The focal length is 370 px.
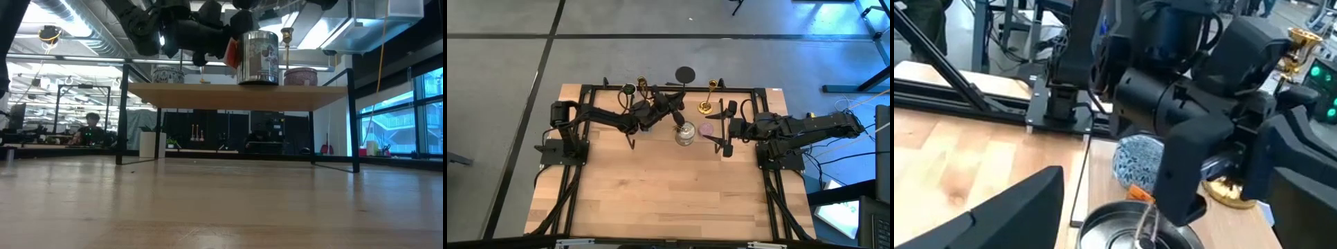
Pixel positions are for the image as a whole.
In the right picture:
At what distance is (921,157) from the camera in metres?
0.572

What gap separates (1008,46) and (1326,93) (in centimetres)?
280.9

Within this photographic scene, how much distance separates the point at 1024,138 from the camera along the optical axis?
0.670m

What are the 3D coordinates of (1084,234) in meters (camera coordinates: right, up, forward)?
(-0.016, -0.060, 0.201)

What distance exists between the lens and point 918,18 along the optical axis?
1.820m

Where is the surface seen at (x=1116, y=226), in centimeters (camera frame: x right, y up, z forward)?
(0.1, -5.9, 21.3)

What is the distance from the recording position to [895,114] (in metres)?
0.649

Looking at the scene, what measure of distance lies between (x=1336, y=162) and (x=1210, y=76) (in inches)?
3.89

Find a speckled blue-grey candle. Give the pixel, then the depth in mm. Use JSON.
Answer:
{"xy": [1140, 158], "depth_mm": 371}

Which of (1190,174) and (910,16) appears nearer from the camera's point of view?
(1190,174)

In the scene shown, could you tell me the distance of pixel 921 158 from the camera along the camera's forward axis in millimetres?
570

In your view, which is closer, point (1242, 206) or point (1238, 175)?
point (1238, 175)

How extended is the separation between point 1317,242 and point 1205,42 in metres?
0.234

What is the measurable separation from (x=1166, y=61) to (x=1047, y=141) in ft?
1.377

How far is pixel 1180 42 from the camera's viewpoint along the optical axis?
0.292 metres

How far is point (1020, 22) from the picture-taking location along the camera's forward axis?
3.125 metres

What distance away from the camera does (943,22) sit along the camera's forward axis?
6.549 feet

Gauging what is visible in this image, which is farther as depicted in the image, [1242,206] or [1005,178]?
[1005,178]
